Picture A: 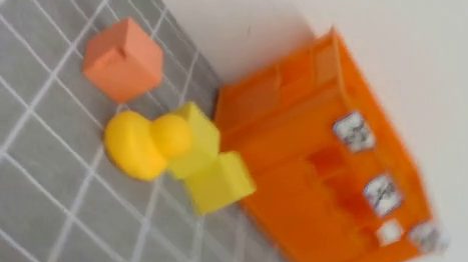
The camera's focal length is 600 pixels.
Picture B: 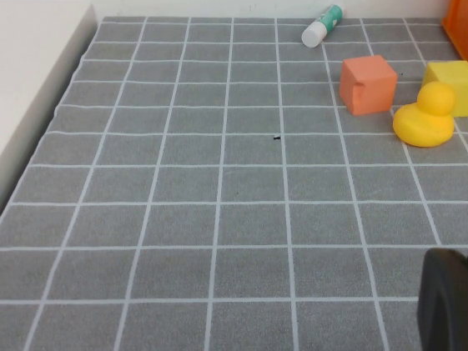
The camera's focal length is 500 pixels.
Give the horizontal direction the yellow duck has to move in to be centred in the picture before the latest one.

right

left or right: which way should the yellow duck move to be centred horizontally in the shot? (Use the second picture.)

left

